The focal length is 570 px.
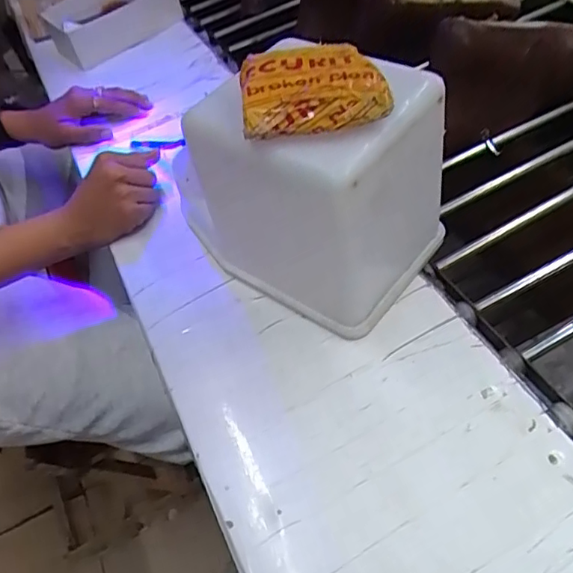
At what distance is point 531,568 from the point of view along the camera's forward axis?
336 millimetres

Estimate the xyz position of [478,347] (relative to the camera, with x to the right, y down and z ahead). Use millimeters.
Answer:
(147, 47, 432)

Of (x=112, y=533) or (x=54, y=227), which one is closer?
(x=54, y=227)

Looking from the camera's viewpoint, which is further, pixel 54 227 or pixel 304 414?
pixel 54 227

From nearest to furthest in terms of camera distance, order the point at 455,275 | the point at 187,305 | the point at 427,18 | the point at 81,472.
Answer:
the point at 187,305 < the point at 455,275 < the point at 427,18 < the point at 81,472

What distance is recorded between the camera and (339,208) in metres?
0.370

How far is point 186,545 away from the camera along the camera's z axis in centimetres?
115.4

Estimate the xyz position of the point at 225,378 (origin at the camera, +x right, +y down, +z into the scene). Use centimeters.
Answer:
(-4.8, 7.3, 44.6)

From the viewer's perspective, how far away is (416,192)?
42.7 centimetres

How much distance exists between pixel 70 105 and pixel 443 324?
52.8cm

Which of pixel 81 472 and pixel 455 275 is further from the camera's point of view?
pixel 81 472

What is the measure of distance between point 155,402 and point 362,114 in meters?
0.388

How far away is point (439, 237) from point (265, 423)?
0.222 m

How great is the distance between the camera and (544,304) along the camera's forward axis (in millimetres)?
531

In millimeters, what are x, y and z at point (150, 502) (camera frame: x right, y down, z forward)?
(-287, 457, 1198)

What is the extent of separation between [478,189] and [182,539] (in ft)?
3.077

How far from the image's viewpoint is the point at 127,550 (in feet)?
3.798

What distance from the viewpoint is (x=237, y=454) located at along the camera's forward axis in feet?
1.342

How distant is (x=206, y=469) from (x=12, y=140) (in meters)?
0.585

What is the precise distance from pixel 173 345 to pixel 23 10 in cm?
97.0

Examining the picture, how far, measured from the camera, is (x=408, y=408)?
1.351 ft

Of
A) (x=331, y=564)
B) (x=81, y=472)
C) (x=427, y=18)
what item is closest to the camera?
(x=331, y=564)

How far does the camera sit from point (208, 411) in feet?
1.406
